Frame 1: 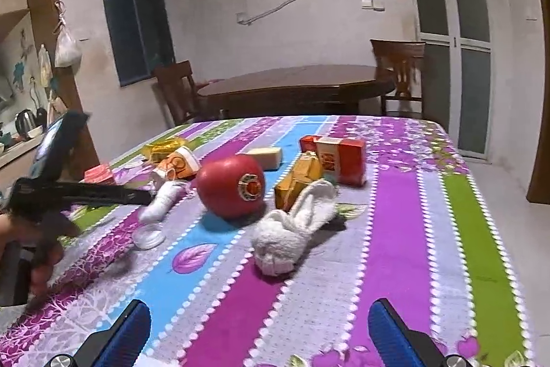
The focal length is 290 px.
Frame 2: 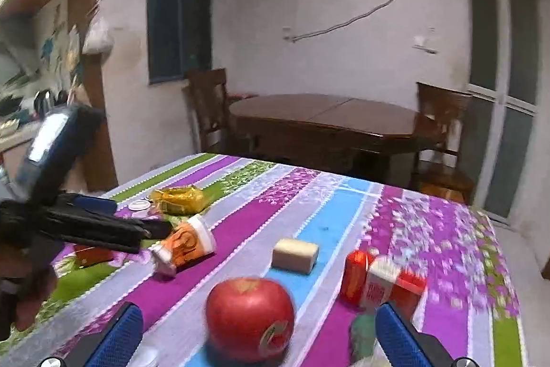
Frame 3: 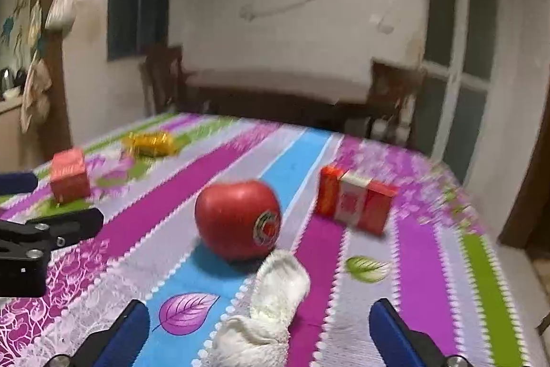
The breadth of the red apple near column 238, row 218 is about 72 mm.
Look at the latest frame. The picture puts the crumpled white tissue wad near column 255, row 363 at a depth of 146 mm.
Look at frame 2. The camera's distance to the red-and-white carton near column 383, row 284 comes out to 248 mm.
